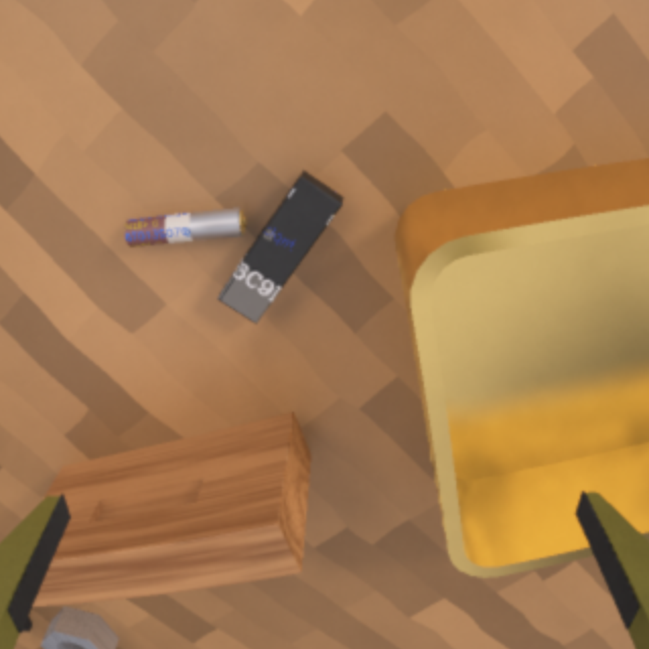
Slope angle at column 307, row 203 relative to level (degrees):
0 deg
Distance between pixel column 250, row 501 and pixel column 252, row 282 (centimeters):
7.8 centimetres
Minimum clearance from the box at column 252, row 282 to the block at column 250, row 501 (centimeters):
4.7 centimetres
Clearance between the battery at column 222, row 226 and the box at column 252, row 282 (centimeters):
0.5 centimetres
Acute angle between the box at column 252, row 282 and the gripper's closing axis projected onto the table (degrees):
55 deg
